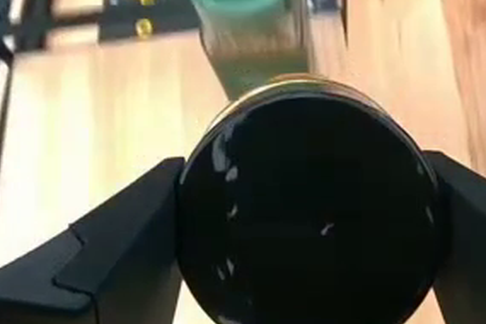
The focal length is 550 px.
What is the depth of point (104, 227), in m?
0.073
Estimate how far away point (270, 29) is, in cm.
20.9
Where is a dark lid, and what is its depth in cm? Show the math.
Position in the image: (307, 220)
Edges: (205, 136), (411, 313)
Apparent size = sqrt((411 - 205)^2 + (313 - 136)^2) = 272 px
Real size ≈ 4.3 cm
Depth = focal length * real size / apparent size = 550 * 4.3 / 272 = 8.7 cm
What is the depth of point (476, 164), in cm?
40.9
